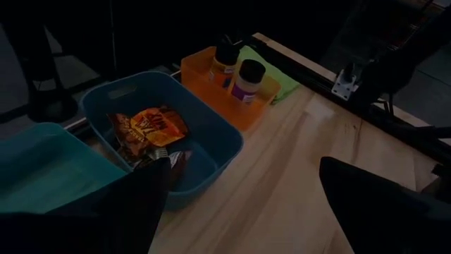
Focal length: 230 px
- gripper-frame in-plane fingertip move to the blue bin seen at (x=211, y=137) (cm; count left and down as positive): 4, 8
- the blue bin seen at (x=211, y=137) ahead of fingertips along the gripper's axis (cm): 25
